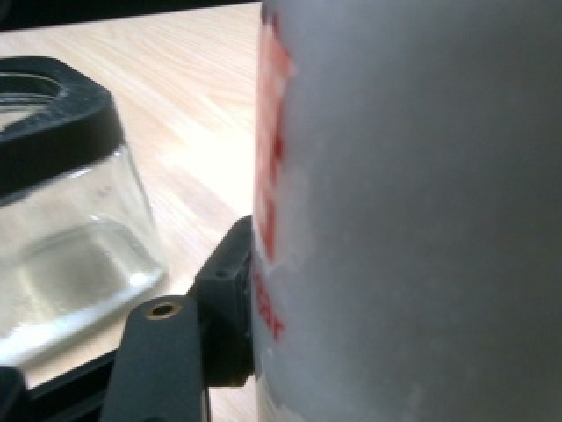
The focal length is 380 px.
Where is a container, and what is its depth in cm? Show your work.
Pixel: (65, 261)
Edge pixels: (65, 65), (65, 340)
Apparent span = 340 − 65 = 275 px
Actual span ≈ 10.2 cm
Distance from the camera = focal length × actual span ÷ apparent span = 380 × 10.2 ÷ 275 = 14.1 cm
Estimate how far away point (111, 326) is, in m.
0.152
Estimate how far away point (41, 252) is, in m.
0.124
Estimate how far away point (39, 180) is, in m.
0.109
